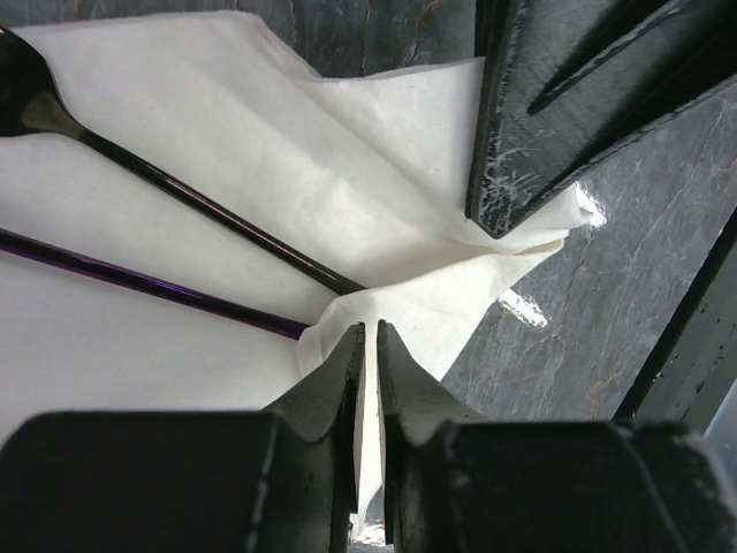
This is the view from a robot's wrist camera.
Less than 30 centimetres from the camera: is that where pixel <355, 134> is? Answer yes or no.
yes
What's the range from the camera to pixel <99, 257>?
12.2 centimetres
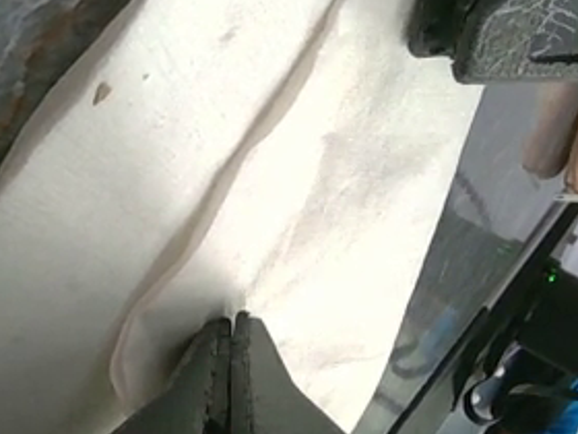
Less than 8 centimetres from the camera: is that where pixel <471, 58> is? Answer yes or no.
no
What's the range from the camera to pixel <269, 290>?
15.1 centimetres
